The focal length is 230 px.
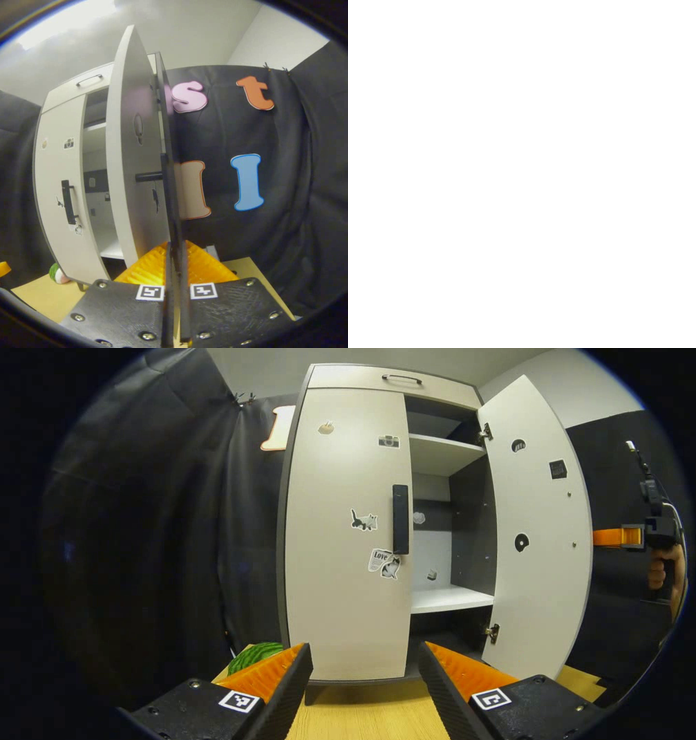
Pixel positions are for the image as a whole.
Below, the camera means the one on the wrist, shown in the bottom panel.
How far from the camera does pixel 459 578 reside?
0.647 metres

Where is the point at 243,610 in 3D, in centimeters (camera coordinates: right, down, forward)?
(-44.3, 30.6, 81.3)

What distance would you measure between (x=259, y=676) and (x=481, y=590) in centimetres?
61.0

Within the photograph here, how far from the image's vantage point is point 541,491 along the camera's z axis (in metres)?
0.295

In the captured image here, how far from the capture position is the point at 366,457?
1.383ft

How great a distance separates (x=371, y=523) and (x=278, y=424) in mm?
773

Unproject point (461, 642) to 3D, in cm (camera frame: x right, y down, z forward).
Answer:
(36.2, 35.8, 57.6)

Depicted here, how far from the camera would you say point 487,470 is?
1.534 ft

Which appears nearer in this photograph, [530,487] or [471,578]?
[530,487]

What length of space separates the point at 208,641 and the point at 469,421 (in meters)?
1.289

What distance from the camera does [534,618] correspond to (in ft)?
0.998

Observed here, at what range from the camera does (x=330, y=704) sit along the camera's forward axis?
0.437 meters

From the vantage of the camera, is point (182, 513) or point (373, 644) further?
point (182, 513)

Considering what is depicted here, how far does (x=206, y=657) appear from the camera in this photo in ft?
2.100

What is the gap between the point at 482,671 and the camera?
0.273ft

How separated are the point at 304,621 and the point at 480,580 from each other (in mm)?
478
